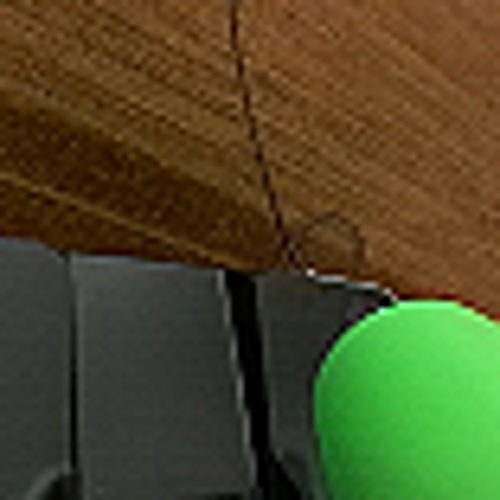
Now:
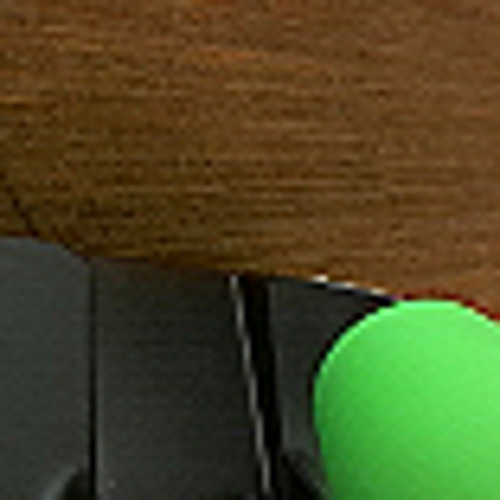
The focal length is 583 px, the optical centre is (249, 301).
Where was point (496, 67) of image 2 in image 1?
out of view
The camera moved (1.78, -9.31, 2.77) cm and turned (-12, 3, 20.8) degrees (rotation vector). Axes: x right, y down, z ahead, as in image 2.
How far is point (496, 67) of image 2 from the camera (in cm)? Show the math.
In image 1: out of view, so can't triangulate
Depth ≈ 136.6 cm
